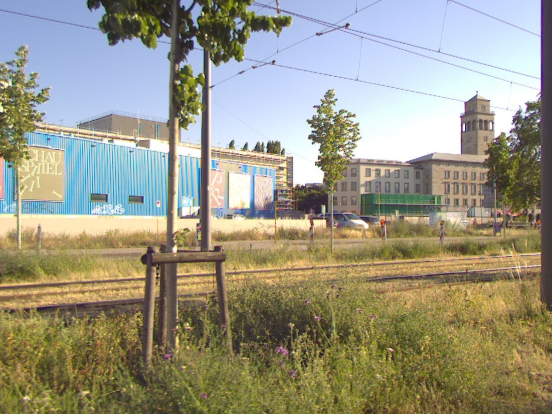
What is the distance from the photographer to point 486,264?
15.2m

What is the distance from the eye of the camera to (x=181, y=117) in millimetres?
4202

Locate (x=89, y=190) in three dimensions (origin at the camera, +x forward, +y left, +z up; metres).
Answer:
(45.17, 17.28, 1.47)

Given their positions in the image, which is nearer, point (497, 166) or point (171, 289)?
point (171, 289)

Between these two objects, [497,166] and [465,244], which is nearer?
[465,244]

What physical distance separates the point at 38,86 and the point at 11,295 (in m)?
7.26

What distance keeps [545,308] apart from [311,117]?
1431 centimetres

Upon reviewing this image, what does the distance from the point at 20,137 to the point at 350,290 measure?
1233 centimetres

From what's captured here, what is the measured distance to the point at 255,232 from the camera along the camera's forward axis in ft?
110

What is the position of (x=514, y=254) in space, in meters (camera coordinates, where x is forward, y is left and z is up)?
(19.36, -9.19, -1.76)

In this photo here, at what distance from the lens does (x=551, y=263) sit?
6.97m

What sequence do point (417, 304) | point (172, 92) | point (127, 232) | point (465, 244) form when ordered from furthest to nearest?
point (127, 232) → point (465, 244) → point (417, 304) → point (172, 92)

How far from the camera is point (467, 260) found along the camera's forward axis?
53.8 ft

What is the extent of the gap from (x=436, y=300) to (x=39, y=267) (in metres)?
9.24

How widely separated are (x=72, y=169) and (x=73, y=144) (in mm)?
2206

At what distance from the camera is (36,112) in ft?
45.4

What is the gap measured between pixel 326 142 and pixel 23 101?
1042 centimetres

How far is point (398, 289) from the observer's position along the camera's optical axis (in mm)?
9821

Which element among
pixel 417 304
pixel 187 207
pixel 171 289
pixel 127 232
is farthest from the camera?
pixel 187 207

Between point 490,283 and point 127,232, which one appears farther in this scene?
point 127,232

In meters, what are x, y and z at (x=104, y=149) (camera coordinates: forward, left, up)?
(46.41, 16.35, 5.23)

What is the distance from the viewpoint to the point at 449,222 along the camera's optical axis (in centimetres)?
4481

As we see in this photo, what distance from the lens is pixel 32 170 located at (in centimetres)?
4038
